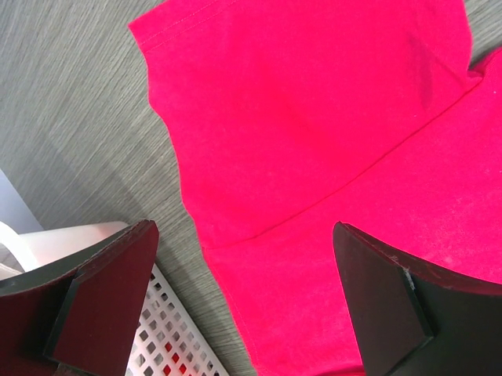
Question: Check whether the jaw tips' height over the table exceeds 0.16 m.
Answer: no

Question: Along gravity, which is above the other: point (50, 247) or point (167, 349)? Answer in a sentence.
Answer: It's point (50, 247).

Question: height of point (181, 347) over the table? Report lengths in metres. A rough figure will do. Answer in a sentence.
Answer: Its height is 0.04 m.

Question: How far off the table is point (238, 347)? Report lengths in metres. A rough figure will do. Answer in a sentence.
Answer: Its height is 0.00 m.

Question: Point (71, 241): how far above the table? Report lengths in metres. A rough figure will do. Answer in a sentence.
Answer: Its height is 0.07 m.

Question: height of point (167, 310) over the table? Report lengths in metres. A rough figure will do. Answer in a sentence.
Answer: Its height is 0.03 m.

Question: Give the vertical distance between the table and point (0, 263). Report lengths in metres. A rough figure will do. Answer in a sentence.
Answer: It's 0.10 m up.

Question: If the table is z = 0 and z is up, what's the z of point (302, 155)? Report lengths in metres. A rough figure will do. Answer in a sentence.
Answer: It's 0.00 m up.

